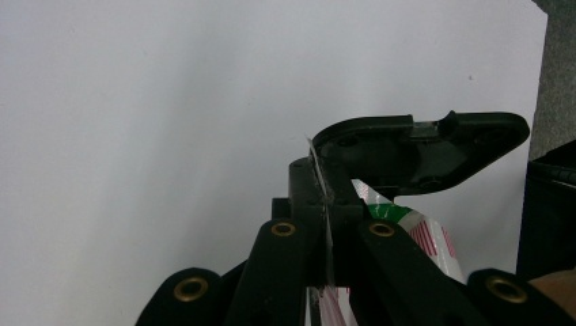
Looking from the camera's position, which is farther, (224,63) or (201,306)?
(224,63)

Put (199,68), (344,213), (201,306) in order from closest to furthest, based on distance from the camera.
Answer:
(201,306), (344,213), (199,68)

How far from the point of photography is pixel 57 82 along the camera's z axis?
26.6 cm

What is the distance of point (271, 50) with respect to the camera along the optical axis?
0.265 m

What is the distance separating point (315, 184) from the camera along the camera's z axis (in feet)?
0.310

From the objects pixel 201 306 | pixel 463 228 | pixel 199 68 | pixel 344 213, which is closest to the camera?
pixel 201 306

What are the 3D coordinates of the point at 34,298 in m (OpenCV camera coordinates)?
(-0.209, 0.111, 0.241)

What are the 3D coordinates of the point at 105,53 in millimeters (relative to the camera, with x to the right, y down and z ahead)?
(-168, -100, 268)

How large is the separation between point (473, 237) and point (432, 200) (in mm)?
44

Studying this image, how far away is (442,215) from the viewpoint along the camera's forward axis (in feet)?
0.795

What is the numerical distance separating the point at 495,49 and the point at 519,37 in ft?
0.081

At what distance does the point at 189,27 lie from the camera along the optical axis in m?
0.269

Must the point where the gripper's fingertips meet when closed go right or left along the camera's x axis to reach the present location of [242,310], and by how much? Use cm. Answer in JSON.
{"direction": "left", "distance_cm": 1.7}

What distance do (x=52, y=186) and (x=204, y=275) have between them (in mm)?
268

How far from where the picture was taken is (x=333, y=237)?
82 mm

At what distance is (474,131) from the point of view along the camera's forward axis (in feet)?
0.246

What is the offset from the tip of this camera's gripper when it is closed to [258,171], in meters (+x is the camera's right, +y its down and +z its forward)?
(-0.034, 0.000, 0.137)

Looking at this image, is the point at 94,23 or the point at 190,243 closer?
the point at 190,243

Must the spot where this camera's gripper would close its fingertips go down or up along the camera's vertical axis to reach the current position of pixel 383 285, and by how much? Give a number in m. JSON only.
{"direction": "down", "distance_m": 0.017}

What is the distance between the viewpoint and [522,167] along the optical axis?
0.246m

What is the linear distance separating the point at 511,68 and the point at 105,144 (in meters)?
0.363

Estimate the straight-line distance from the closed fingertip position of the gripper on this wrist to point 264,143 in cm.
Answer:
14.6

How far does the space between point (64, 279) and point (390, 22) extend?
14.09 inches

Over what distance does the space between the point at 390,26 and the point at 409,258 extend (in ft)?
0.843

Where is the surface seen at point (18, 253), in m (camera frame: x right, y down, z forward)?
(-0.227, 0.076, 0.247)

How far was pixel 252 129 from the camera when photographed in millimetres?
256

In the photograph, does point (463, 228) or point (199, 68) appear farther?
point (199, 68)
